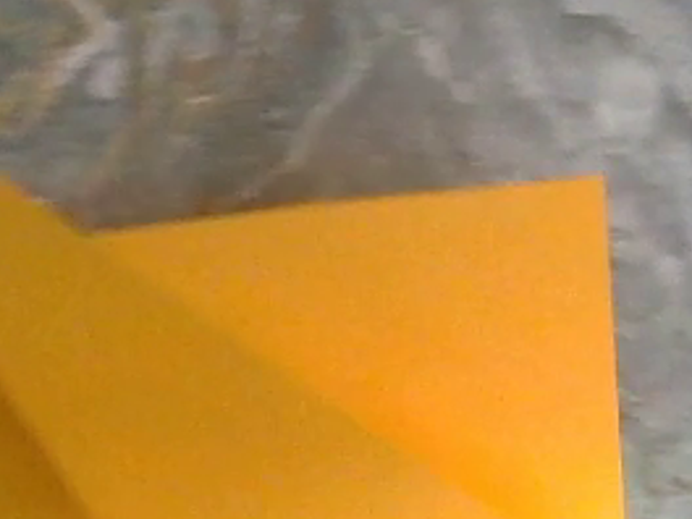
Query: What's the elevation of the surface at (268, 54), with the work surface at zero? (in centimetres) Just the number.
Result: 0.0
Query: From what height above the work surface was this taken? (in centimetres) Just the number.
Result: 9.4
